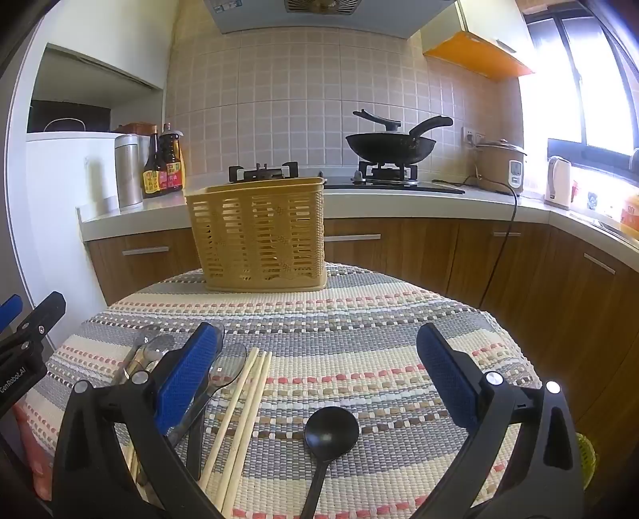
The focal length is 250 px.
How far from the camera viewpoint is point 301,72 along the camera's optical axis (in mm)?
838

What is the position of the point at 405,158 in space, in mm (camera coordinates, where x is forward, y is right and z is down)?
(693, 275, -319)

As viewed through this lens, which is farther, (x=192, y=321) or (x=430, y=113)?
(x=430, y=113)

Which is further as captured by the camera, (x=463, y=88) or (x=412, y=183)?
(x=463, y=88)

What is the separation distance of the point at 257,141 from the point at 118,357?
0.966 metres

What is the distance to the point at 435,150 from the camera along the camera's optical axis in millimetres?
1032

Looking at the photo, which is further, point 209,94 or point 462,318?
point 209,94

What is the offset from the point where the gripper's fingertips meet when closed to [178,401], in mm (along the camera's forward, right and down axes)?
(-63, -51, 14)

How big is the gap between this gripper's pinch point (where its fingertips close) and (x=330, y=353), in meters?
0.119

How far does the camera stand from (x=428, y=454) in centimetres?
12.2

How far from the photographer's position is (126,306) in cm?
29.8

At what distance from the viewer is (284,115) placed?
912 millimetres

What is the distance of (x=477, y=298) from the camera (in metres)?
0.661

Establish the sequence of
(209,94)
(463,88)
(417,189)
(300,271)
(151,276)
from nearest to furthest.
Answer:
(300,271), (151,276), (417,189), (209,94), (463,88)

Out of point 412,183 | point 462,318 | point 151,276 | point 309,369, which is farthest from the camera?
point 412,183

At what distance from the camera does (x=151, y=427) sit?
0.043 meters

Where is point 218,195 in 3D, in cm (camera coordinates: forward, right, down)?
(28.3, -12.5, -8.1)

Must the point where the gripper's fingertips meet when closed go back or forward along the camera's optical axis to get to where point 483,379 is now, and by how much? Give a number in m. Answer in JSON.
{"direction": "back", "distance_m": 0.068}

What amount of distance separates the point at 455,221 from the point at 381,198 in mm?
227

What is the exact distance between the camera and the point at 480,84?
2.899 feet

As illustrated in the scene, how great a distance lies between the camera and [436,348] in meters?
0.087

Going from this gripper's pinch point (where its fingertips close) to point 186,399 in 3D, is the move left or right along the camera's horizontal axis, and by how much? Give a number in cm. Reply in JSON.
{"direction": "left", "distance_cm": 5.1}

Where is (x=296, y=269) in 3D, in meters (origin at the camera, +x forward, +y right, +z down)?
(0.330, -0.030, 0.013)

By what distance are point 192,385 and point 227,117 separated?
3.597 feet

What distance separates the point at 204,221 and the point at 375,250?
37.8 centimetres

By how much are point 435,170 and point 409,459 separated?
122.8cm

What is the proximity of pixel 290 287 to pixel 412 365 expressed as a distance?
19.4 cm
